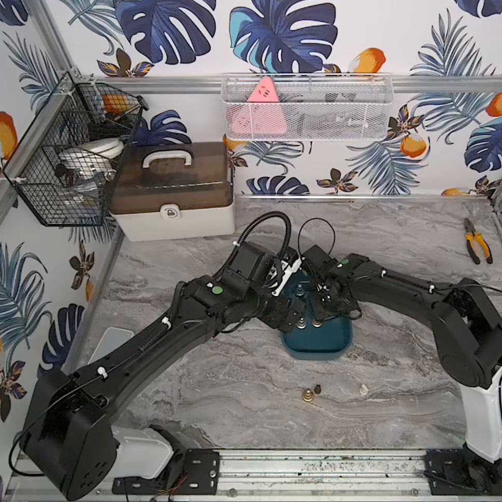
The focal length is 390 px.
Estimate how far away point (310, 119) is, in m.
0.975
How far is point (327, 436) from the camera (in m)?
0.807
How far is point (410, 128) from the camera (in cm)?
107.7
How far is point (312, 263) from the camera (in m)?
0.775
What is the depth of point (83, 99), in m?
0.960
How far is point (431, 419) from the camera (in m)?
0.833
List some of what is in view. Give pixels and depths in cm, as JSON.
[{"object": "orange black pliers", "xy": [473, 237], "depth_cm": 113.5}, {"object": "white storage case brown lid", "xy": [169, 190], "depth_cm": 104.1}, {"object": "black wire basket", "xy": [63, 167], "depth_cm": 85.3}, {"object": "pink triangle card", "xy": [263, 106], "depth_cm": 94.2}]
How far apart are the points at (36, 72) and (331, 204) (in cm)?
82.1
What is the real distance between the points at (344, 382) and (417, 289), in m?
0.387
